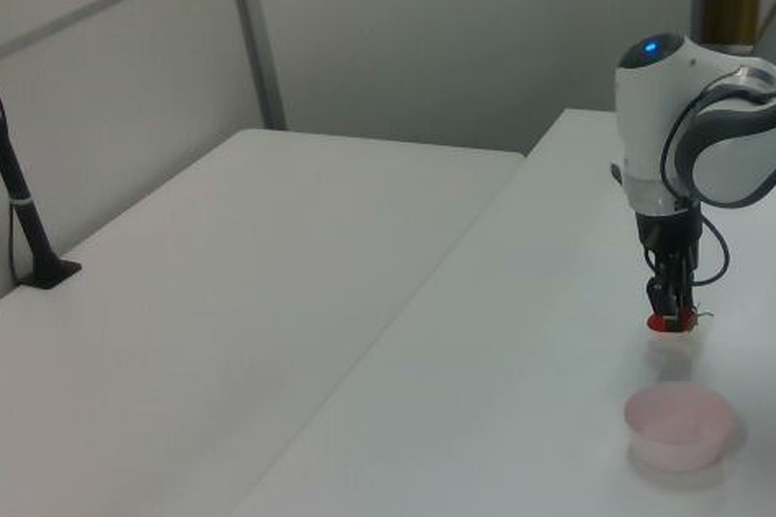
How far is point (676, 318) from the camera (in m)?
1.213
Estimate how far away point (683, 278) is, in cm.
117.9
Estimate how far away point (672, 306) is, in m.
1.167
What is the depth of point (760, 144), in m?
0.929
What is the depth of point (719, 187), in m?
0.959
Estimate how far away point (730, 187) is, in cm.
95.6
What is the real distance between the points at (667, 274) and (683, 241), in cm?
4.5
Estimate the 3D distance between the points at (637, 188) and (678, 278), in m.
0.140
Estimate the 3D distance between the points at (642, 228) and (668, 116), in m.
0.152
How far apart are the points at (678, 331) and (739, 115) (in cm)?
34.9
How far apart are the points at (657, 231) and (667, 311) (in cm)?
10.5
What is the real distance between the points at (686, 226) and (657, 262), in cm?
5.7
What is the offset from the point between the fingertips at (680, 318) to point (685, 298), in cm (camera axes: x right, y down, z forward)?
0.7, -2.5, 0.4
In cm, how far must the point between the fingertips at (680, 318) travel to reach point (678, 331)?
2.8
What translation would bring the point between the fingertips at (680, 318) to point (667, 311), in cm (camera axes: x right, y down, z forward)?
-2.7, -0.3, -6.8
